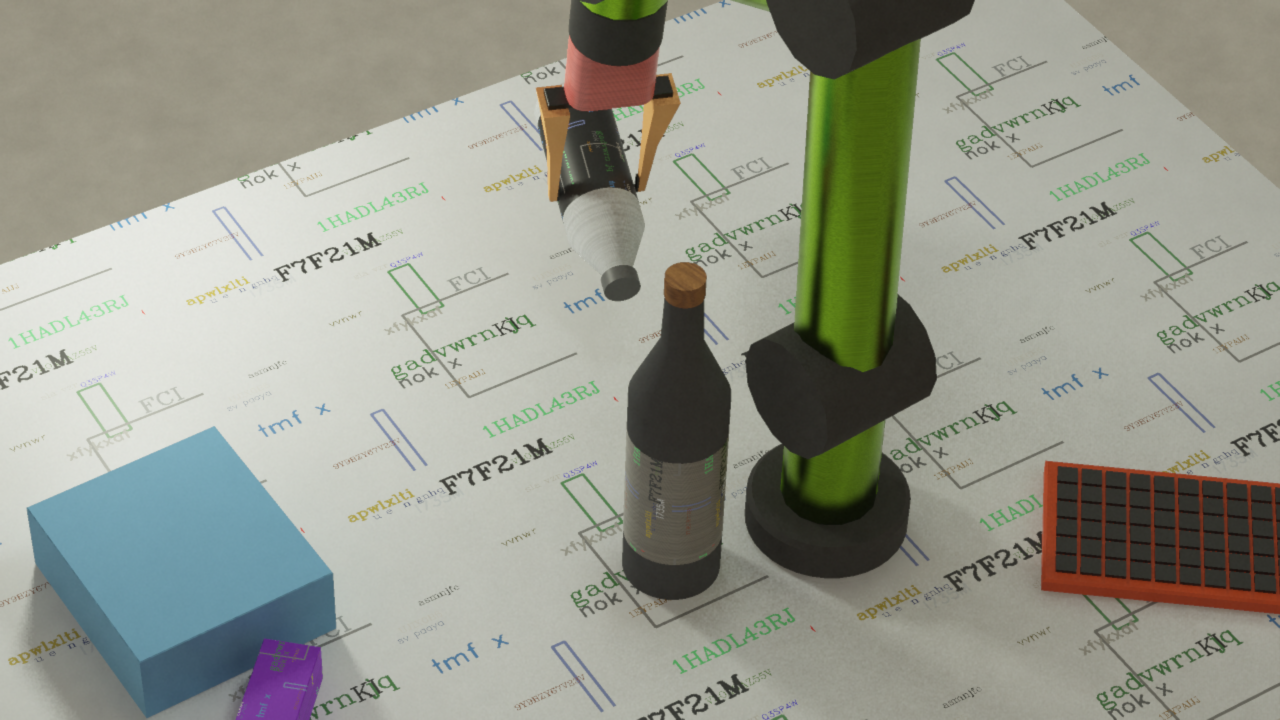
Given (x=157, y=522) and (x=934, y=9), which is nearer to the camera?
(x=934, y=9)

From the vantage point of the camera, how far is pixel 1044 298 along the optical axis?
2.649m

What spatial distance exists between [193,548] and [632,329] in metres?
0.457

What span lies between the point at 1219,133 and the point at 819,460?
5.589 feet

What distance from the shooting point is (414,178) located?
2.737 metres

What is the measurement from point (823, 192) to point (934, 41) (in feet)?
2.432

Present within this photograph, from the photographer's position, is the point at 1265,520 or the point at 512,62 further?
the point at 512,62

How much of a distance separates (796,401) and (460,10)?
1846 millimetres

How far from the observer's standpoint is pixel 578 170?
8.290 ft

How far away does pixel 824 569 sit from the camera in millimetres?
2403

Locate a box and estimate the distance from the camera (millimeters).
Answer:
[181, 569], 2318 millimeters

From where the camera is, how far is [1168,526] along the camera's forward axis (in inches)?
96.09

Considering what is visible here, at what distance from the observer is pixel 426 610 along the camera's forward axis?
238.0 centimetres

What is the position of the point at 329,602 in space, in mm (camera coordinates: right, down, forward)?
(-231, 181, 2340)

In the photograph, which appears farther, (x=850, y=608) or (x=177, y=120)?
(x=177, y=120)

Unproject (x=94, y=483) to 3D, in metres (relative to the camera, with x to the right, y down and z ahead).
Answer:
(-0.413, 0.094, 2.378)

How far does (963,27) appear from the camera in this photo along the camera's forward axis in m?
2.911

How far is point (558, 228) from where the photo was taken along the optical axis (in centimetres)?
269.5
